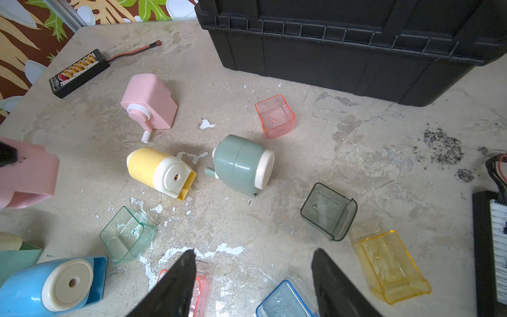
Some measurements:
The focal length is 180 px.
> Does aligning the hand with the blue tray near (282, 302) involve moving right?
Yes
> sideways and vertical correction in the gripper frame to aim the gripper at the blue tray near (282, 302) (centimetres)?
Right 4cm / down 16cm
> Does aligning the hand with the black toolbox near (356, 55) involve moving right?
Yes
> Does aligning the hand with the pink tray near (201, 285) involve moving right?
No
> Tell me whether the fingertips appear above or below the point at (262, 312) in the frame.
Above
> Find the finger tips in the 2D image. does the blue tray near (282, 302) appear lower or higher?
Lower
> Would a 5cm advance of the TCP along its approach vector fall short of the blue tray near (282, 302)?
Yes
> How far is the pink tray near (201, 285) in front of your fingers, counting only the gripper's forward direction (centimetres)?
8cm
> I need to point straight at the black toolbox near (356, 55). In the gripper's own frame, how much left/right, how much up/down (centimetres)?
Right 15cm / up 10cm
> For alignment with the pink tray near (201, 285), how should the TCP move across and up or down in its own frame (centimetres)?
Left 7cm / down 17cm
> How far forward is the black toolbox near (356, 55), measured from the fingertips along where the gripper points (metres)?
0.23m
